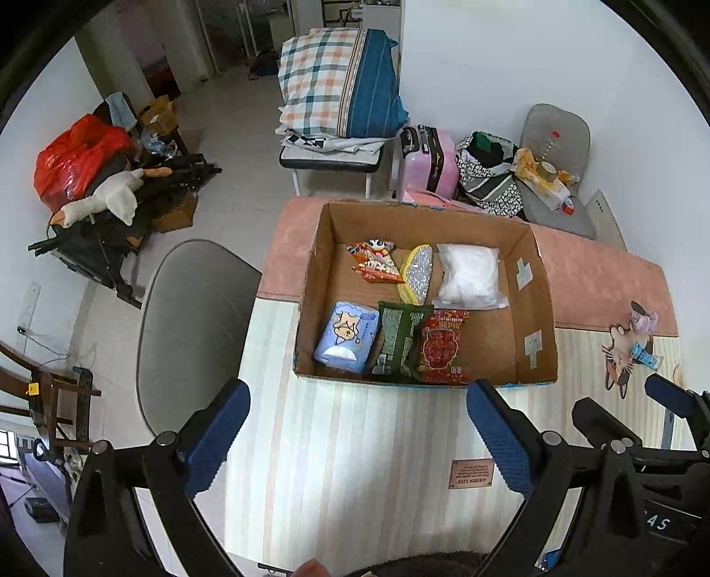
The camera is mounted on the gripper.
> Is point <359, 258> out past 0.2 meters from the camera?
yes
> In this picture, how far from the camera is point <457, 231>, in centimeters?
about 40.0 centimeters
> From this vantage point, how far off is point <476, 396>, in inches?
about 3.9 inches
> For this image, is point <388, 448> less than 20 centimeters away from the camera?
no
